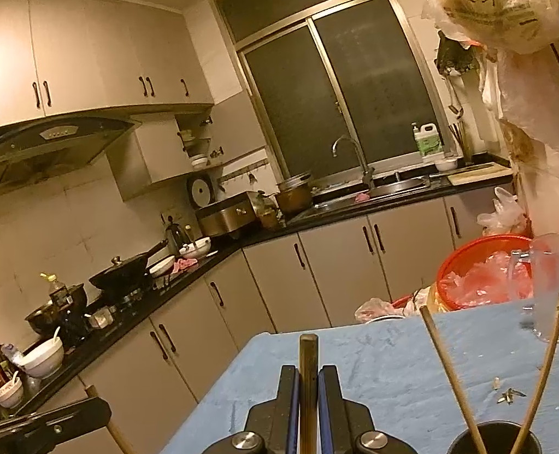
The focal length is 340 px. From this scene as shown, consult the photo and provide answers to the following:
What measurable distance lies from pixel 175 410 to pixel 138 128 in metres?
1.435

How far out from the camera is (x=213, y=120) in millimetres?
2288

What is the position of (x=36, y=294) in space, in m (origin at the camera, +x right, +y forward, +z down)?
(-1.123, 1.226, 0.249)

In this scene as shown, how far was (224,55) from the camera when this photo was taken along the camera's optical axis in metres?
2.133

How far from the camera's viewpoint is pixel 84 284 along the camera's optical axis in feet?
4.839

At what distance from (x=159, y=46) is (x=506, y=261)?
2161 millimetres

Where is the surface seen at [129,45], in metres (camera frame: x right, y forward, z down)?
(-0.869, 1.611, -1.091)

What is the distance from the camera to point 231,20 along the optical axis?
2.116 meters

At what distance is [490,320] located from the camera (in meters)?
0.472

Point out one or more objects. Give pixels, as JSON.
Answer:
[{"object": "light wooden chopstick", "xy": [309, 448]}]

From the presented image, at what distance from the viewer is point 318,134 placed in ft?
7.026

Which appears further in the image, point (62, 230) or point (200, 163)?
point (200, 163)

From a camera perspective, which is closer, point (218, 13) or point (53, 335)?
point (53, 335)

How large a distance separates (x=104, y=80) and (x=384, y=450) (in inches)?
71.83

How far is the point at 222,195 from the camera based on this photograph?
242.6cm

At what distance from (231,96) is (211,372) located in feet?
5.748

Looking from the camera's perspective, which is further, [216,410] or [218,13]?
[218,13]

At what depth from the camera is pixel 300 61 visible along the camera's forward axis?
2.038 m
